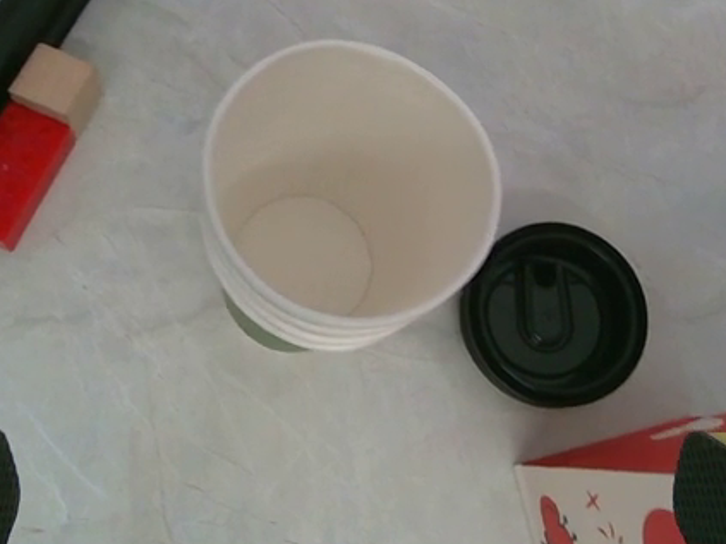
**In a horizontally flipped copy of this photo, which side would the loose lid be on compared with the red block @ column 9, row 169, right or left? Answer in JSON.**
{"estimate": "left"}

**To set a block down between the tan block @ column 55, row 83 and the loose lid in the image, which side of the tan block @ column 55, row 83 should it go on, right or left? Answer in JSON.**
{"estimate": "right"}

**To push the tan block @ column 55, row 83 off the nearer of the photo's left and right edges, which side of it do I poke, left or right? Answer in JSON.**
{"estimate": "right"}

